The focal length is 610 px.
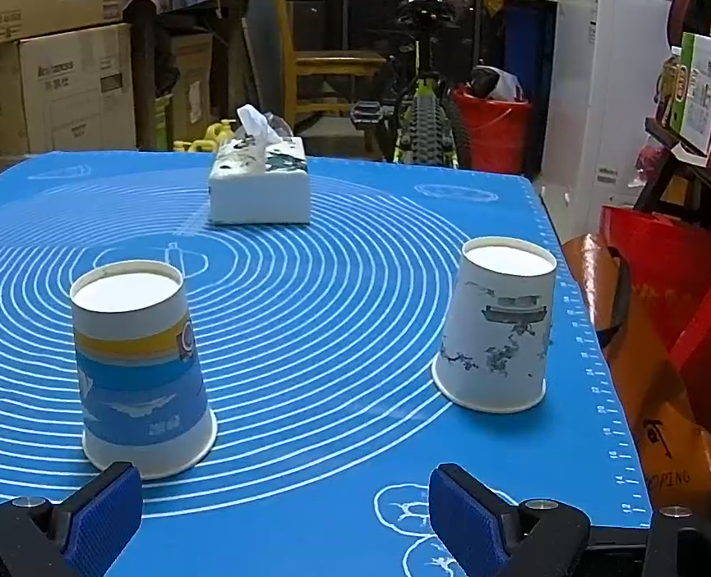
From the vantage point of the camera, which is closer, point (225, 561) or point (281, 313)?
point (225, 561)

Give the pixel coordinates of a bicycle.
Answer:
(419, 84)

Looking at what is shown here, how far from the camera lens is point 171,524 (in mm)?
242

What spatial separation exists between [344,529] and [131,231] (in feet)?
1.287

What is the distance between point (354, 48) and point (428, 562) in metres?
3.325

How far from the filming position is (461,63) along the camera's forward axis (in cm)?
275.4

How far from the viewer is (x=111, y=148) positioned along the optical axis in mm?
1409

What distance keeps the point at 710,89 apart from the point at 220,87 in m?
1.620

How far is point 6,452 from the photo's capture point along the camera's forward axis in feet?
0.886

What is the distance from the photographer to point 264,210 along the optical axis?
0.552 m

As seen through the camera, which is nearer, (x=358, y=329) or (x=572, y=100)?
(x=358, y=329)

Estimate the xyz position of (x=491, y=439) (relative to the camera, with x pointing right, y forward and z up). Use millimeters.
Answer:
(71, 306, -77)

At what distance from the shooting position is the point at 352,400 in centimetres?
33.2

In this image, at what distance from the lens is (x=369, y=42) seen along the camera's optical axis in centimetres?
323.2

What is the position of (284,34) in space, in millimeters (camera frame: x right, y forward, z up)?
(-241, 2103, 931)

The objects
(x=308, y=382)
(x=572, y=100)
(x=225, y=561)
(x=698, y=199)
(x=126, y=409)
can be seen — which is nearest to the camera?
(x=225, y=561)

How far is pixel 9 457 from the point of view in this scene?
267mm

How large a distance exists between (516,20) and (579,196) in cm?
104.7
